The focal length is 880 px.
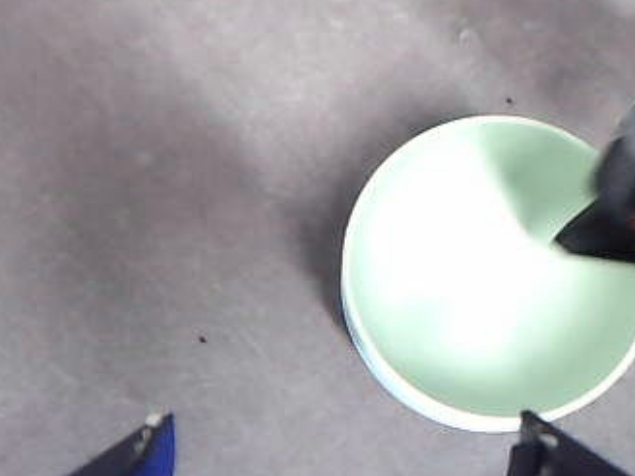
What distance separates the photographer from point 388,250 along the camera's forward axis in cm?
44.5

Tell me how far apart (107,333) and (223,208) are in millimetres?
90

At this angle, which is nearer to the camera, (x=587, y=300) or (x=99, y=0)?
(x=587, y=300)

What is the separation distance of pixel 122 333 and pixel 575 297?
0.232m

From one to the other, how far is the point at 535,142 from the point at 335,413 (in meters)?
0.172

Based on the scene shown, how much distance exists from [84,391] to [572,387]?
0.789 feet

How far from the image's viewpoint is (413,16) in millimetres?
517

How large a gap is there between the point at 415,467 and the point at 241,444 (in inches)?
3.46

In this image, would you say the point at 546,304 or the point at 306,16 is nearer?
the point at 546,304

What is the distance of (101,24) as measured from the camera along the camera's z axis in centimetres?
51.1

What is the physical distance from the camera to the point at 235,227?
1.554 ft

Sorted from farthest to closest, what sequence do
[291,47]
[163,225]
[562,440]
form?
[291,47] > [163,225] > [562,440]

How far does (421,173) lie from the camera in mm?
450

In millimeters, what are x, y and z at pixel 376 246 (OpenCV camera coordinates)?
(29, 4, 436)

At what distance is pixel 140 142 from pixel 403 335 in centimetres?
18.0

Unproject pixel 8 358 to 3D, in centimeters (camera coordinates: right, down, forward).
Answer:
(-15.6, 6.2, 45.0)

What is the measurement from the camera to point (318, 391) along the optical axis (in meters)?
0.446

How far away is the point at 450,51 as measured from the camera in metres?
0.510

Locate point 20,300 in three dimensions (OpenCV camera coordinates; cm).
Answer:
(-15.3, 3.3, 45.9)

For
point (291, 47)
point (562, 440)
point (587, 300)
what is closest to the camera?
point (562, 440)

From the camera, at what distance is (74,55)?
504 mm

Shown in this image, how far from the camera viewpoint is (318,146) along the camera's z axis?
49.0 cm

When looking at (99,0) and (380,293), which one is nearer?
(380,293)
